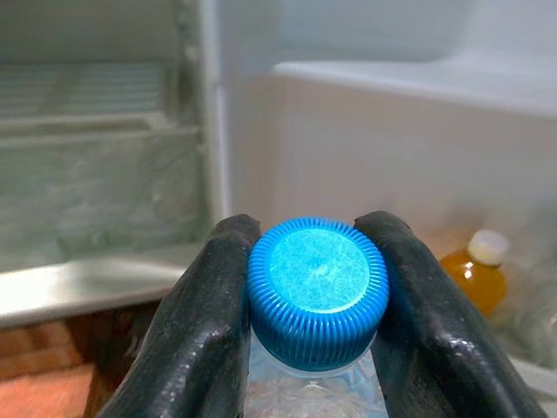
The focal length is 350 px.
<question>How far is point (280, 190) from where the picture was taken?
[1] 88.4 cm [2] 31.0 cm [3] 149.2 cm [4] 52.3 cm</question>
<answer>2</answer>
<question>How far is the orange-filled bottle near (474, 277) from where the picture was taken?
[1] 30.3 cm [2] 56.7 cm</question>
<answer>1</answer>
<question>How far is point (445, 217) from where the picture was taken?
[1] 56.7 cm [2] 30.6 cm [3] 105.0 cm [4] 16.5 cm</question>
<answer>2</answer>
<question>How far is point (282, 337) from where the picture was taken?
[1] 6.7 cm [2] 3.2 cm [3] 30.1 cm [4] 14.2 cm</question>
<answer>1</answer>
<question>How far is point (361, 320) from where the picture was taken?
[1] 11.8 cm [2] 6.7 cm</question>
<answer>2</answer>
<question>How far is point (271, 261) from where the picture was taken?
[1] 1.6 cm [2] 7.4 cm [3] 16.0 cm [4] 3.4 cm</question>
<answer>2</answer>
